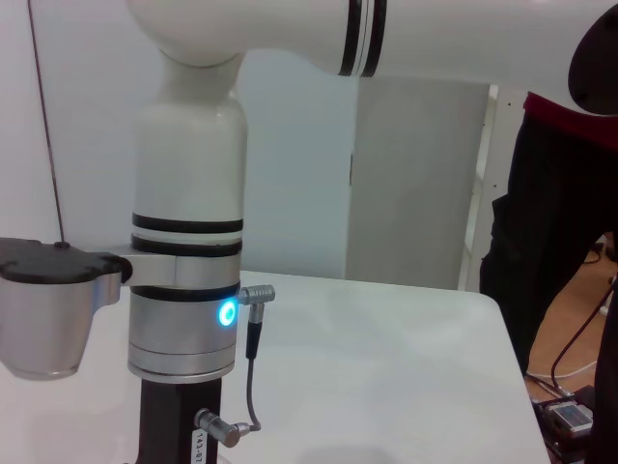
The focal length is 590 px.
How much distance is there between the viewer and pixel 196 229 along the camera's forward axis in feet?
1.026

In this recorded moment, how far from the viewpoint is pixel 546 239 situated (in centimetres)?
105.8

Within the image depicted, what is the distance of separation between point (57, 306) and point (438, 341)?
1.595 ft

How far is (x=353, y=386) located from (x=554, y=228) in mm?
623

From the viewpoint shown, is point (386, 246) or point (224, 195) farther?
point (386, 246)

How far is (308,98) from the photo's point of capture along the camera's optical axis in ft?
2.391

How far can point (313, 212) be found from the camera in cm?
78.5

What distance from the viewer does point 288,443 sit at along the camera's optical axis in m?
0.509

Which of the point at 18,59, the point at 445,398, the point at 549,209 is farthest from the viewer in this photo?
the point at 549,209

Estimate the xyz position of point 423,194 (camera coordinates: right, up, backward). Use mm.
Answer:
(367, 121, -1787)

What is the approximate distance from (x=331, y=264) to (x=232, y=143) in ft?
1.664

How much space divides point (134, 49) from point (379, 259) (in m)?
1.280

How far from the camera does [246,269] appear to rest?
2.683 ft

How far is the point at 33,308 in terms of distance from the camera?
0.257m

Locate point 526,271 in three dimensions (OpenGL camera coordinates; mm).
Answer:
(417, -68, -1102)

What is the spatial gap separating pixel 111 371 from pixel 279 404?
0.174m

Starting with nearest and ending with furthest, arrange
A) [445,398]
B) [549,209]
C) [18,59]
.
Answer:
1. [445,398]
2. [18,59]
3. [549,209]

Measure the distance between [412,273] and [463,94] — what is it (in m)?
0.572

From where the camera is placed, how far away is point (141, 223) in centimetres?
31.7

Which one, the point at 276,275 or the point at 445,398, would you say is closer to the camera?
the point at 445,398

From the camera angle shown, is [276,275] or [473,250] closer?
[276,275]

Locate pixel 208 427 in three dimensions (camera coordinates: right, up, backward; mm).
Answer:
(-53, -109, -334)

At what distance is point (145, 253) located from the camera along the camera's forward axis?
1.014ft
